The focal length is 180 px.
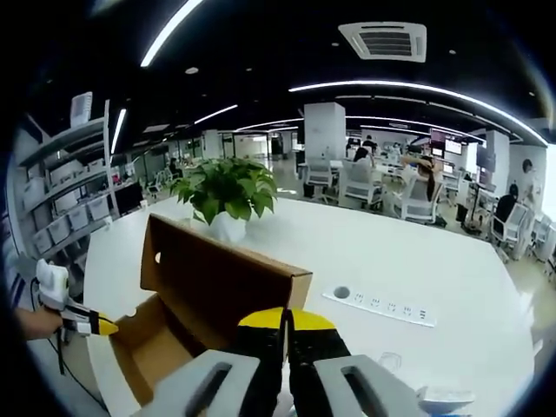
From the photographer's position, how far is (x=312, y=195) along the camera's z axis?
3.742 meters

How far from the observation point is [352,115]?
5174 mm

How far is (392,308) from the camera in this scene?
13.22 inches

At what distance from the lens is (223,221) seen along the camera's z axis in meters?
0.608

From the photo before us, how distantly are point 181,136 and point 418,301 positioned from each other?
7.039 meters

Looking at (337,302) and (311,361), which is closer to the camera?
(311,361)

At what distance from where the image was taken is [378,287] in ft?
1.331

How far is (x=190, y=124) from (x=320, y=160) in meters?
4.635

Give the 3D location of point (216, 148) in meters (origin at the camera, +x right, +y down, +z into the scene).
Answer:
(-2.393, -2.577, 5.560)

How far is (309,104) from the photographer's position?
478.9 centimetres

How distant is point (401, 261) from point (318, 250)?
0.281 m

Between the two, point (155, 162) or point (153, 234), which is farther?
point (155, 162)

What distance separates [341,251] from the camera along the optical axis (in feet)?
1.882

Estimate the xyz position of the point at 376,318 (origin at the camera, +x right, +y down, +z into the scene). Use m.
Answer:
(0.191, 0.202, 0.320)

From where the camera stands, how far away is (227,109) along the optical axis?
4.434m

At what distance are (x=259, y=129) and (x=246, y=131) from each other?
436 millimetres

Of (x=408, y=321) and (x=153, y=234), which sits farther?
(x=408, y=321)

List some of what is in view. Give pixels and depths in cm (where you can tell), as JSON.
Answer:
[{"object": "lid", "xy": [217, 287]}, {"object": "flush socket strip", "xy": [379, 306], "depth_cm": 35.0}]
